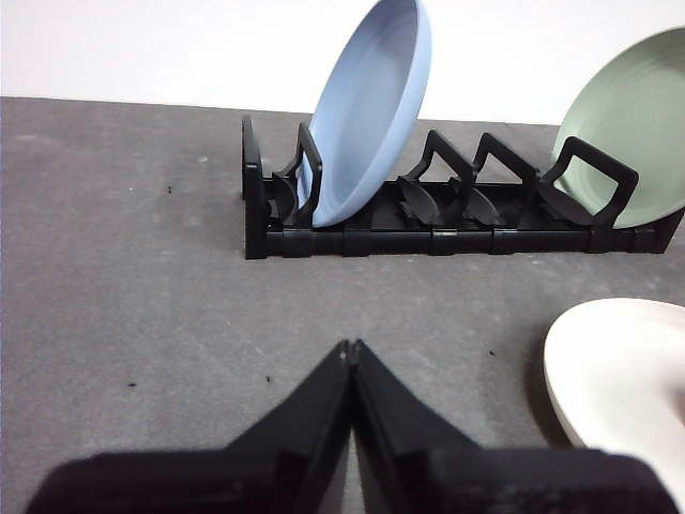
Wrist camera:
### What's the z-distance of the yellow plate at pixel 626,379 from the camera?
Approximately 312 millimetres.

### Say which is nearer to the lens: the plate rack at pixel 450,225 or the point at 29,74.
The plate rack at pixel 450,225.

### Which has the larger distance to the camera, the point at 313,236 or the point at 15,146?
The point at 15,146.

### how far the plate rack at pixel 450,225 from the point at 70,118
Approximately 479 millimetres.

